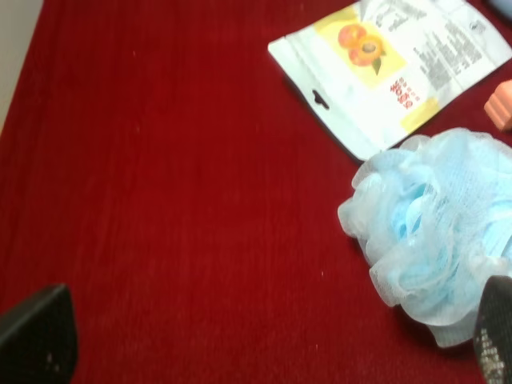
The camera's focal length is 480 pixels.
left or right of the gripper, the white printed packet?
Right.
Along the direction of approach, how far does the white printed packet lie ahead of the tips? [cm]
33.3 cm.
From the hand camera, give the white printed packet's vertical offset from the gripper centerline. [cm]
0.6 cm up.
